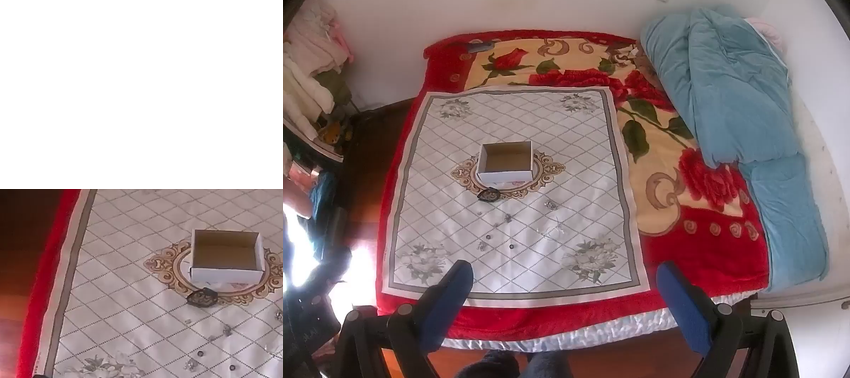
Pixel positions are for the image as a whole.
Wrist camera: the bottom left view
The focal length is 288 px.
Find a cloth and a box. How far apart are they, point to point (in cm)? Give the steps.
Cloth: at (211, 302), depth ≈ 71.3 cm
Box: at (227, 257), depth ≈ 76.4 cm
Gap across the image ≈ 12.9 cm
Depth gap = 76.4 - 71.3 = 5.1 cm
Straight-line distance = √(gap across the image² + depth gap²) = √(12.9² + 5.1²) = 13.9 cm
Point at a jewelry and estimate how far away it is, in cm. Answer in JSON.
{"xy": [225, 330], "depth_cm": 68.2}
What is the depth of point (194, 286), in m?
0.734
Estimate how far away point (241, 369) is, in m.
0.635
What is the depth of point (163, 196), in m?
0.855
